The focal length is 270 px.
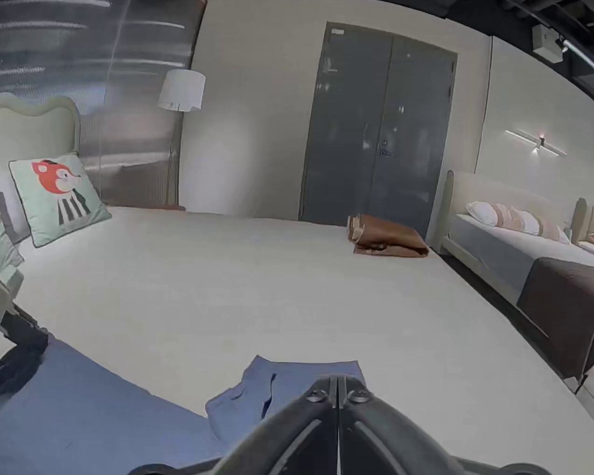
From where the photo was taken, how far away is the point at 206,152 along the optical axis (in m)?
2.68

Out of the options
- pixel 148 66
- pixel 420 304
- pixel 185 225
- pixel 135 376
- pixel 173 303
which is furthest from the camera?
pixel 148 66

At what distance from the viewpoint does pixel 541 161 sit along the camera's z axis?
227.7 cm

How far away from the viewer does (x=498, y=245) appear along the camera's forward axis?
1.60m

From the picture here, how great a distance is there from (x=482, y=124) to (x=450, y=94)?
0.52 m

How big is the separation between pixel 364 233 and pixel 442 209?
221.6 cm

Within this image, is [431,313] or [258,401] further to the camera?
[431,313]

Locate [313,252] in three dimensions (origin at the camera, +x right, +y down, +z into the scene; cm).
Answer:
(5.1, 4.6, 83.4)

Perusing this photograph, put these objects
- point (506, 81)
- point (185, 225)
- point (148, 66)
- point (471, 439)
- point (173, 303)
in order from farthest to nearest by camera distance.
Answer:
1. point (506, 81)
2. point (148, 66)
3. point (185, 225)
4. point (173, 303)
5. point (471, 439)

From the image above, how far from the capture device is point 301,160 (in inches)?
104.66

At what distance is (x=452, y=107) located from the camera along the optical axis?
7.618ft

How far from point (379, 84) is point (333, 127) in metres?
0.67

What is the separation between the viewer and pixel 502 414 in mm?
237

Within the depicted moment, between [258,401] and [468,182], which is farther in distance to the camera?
[468,182]

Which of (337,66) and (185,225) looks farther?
(337,66)

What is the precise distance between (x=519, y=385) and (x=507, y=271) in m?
1.58

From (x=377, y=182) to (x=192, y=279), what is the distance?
243.4 centimetres

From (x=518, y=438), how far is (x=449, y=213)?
2666 millimetres

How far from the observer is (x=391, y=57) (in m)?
2.25

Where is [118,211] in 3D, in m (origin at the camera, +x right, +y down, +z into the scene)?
(-0.907, -0.147, 1.165)

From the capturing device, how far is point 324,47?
230.3cm

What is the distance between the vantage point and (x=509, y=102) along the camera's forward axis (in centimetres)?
216.6

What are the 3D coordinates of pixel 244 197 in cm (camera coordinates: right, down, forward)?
(-55.9, -42.9, 279.4)
